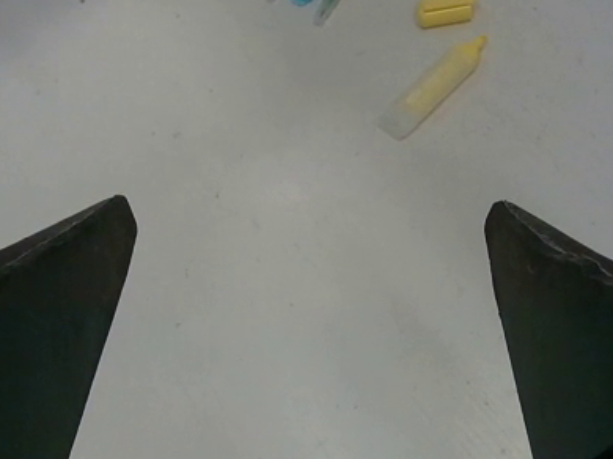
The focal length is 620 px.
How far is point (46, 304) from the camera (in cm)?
10.5
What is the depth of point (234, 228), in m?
0.408
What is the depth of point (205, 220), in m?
0.415
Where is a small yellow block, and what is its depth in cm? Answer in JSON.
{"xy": [440, 10], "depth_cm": 45.9}
